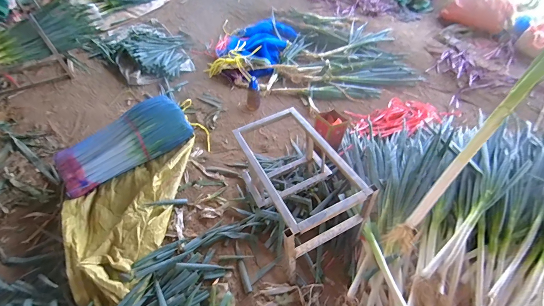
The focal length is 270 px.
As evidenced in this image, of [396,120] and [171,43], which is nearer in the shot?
[396,120]

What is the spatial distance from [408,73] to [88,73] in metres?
2.45

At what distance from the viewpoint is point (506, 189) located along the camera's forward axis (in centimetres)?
108.1

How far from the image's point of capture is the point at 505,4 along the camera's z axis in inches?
80.46

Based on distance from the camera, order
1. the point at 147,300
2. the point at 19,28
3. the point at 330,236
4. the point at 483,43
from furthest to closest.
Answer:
the point at 483,43
the point at 19,28
the point at 147,300
the point at 330,236

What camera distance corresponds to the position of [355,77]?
2.06 meters

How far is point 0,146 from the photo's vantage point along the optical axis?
1.57m

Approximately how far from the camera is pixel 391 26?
230.3cm

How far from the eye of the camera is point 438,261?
99.5cm

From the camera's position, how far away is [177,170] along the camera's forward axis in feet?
4.85

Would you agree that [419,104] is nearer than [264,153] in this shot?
No

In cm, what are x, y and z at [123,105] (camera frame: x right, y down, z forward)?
(-104.1, -32.9, 186.8)

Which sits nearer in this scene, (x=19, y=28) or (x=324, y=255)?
(x=324, y=255)

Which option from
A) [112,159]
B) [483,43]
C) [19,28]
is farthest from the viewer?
[483,43]

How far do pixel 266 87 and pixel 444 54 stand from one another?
1438 millimetres

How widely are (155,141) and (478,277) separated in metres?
1.54

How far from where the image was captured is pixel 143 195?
1.33 metres

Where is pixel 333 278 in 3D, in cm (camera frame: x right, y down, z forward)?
(26.7, 54.2, 115.6)

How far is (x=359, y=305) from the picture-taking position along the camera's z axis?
3.423ft

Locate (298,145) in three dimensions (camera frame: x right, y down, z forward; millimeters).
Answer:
(166, -48, 1645)

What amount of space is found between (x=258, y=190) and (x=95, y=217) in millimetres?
834

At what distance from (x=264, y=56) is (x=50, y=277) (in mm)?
1830

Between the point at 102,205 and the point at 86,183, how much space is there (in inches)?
5.27
